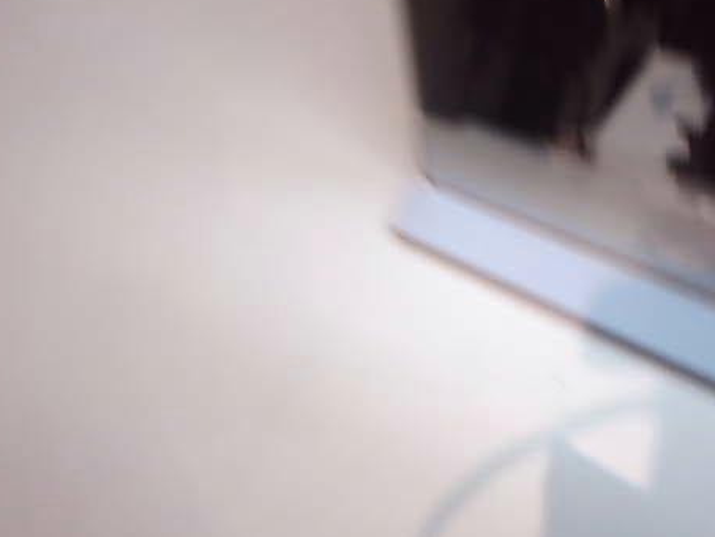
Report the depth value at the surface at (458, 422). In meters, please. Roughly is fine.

~0.20 meters

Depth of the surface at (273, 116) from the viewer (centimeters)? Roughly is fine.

~26 centimeters

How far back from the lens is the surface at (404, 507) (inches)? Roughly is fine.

~8 inches

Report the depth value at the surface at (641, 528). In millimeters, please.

~177 millimeters

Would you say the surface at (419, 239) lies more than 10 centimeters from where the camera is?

yes

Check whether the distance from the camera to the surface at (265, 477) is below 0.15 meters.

no

